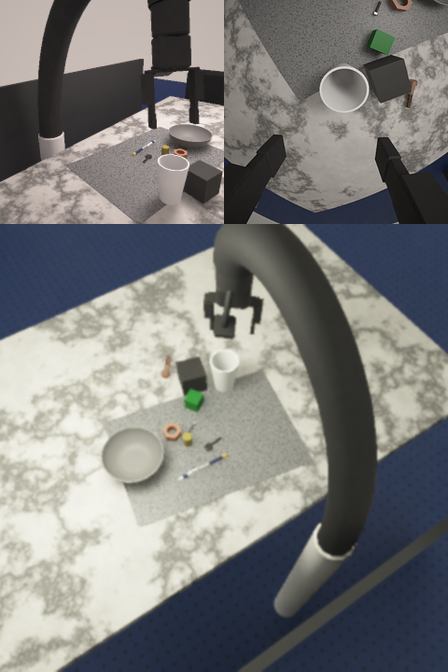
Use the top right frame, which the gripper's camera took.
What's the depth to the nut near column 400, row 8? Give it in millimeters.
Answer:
189
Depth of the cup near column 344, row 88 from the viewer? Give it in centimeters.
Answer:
26.9
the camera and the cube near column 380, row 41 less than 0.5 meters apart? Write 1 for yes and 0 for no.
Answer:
1
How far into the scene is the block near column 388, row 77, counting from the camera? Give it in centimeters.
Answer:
21.6
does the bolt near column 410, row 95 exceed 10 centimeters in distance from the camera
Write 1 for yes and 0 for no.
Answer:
1
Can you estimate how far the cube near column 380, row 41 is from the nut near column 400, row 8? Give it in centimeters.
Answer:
8.5
